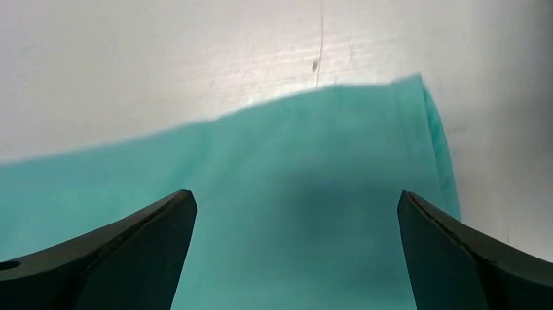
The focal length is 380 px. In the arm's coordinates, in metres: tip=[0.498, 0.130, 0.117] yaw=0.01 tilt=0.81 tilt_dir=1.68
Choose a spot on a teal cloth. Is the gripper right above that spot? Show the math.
Teal cloth: at (295, 296)
Spot straight below the gripper: (317, 172)
Offset right in the picture: about -0.015 m
Offset up in the picture: about -0.085 m
Picture right, in the arm's axes = (cos(yaw), sin(yaw)) = (cos(0.01), sin(0.01)) = (1.000, 0.010)
Picture up, in the arm's axes = (-sin(yaw), cos(yaw)) = (-0.010, 1.000)
Move = offset right * picture right + offset up * picture up = -0.015 * (1.000, 0.010) + (-0.085) * (-0.010, 1.000) = (-0.014, -0.085) m
New position = tip + move = (0.498, 0.130) + (-0.014, -0.085) = (0.484, 0.045) m
Length of the move = sqrt((-0.014)^2 + (-0.085)^2) = 0.086 m
Lined up (within 0.02 m)? 0.086 >= 0.02, so no
